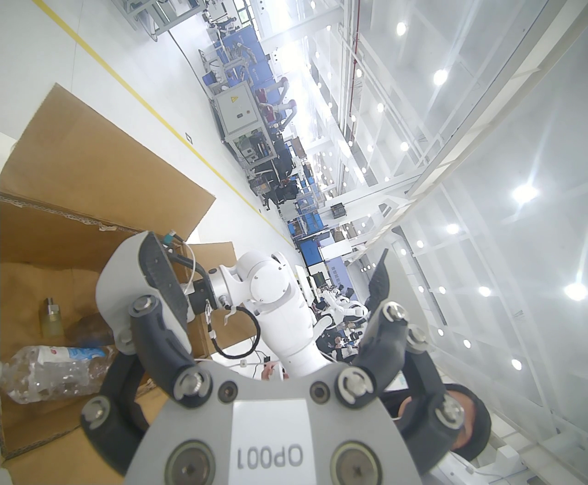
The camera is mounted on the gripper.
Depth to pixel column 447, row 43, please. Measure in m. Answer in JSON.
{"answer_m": 3.924}

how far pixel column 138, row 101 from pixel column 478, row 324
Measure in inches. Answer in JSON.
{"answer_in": 378.6}

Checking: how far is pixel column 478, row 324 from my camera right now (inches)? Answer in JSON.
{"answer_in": 254.9}

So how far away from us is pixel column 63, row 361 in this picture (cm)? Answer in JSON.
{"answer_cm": 28.3}

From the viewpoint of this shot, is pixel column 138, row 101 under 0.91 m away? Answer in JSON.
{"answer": false}

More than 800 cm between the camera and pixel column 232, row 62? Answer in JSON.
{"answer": false}

